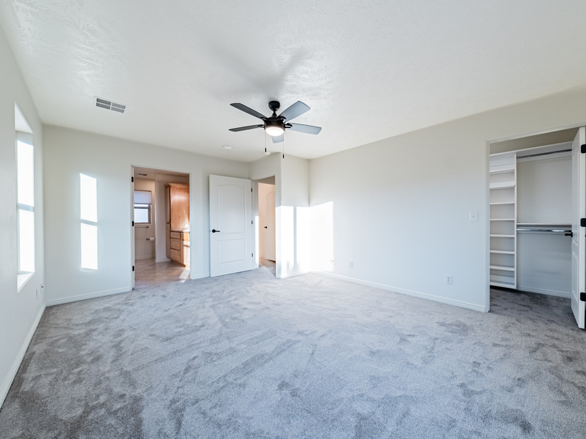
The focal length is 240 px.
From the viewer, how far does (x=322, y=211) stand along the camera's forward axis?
16.3 ft

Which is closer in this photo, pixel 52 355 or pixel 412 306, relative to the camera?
pixel 52 355

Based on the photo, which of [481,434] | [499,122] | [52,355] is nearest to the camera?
[481,434]

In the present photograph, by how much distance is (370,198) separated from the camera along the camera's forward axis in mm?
4056

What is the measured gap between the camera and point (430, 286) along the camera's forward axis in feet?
10.9

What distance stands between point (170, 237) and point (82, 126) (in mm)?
3943

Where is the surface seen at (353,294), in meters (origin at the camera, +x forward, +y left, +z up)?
(3.68, -0.96, -1.16)

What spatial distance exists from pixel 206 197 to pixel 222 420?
4.11 m

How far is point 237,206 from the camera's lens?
5307 mm

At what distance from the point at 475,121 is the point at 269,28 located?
108 inches

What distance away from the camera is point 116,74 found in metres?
2.28

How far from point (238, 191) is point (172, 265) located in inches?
114

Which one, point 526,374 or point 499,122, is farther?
point 499,122

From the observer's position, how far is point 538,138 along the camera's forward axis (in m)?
3.39

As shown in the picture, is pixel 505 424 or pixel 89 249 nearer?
pixel 505 424

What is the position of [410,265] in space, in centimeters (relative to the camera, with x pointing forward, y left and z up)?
(354, -179, -69)

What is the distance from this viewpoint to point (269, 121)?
2.55 metres

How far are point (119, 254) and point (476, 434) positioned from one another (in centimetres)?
471

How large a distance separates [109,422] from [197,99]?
109 inches

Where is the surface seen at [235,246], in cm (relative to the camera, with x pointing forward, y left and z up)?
(529, 121, -58)

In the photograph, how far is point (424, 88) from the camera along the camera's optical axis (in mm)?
2337

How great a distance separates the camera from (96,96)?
106 inches

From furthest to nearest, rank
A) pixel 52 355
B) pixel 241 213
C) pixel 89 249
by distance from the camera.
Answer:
pixel 241 213 → pixel 89 249 → pixel 52 355
